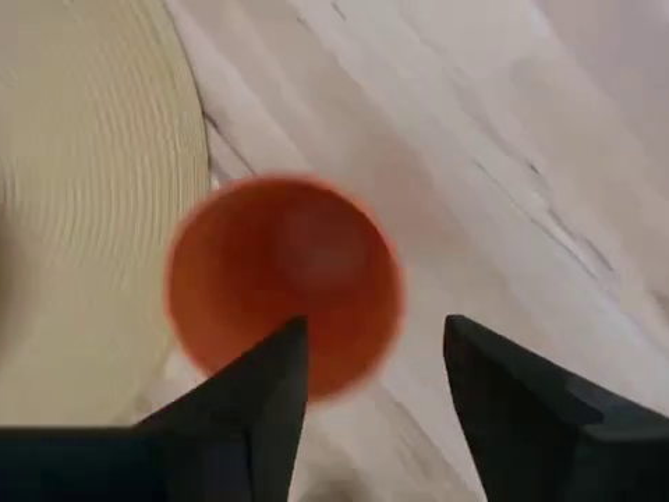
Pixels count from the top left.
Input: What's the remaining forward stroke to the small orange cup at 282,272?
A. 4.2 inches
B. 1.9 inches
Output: A. 4.2 inches
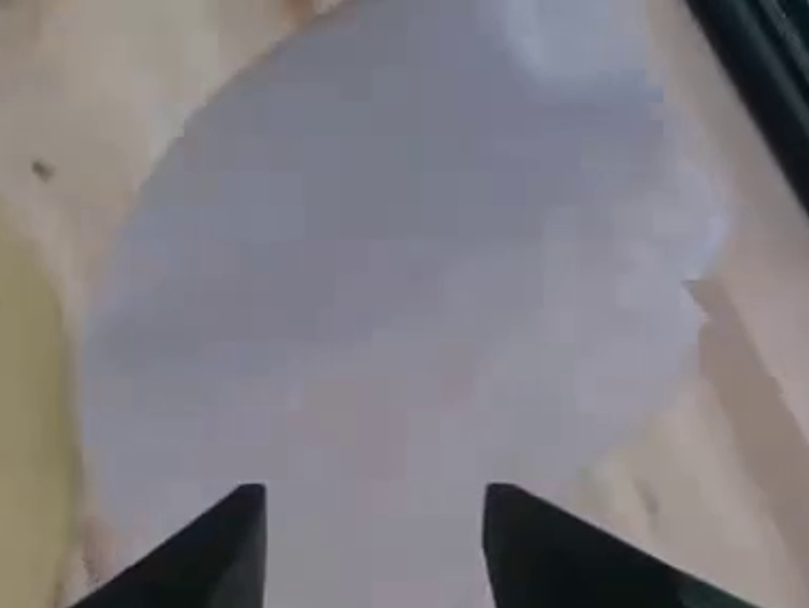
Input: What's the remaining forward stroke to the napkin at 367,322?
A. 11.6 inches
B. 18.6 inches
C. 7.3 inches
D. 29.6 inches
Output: C. 7.3 inches
